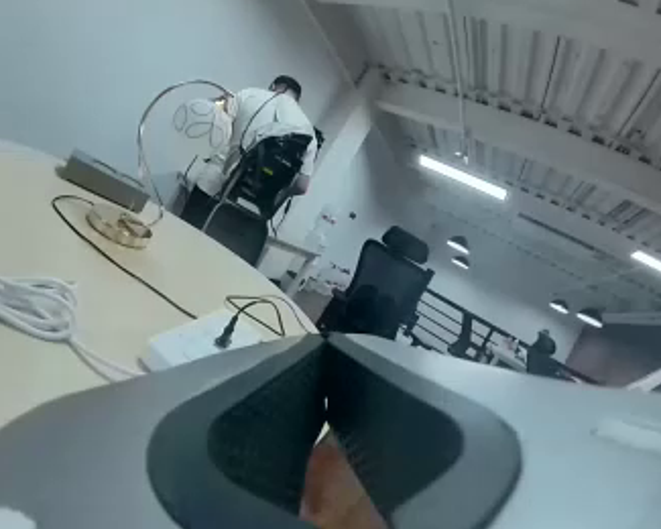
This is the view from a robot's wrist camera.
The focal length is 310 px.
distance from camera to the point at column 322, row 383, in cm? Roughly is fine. Around 11 centimetres.
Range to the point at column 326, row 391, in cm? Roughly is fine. Estimated at 11 centimetres.
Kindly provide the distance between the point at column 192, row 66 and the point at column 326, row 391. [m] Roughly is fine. Close to 2.20 metres.
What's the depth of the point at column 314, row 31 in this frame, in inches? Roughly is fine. It's about 86 inches away.
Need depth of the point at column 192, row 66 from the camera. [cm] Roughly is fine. That's 163 centimetres.
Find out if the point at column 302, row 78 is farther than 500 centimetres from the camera no
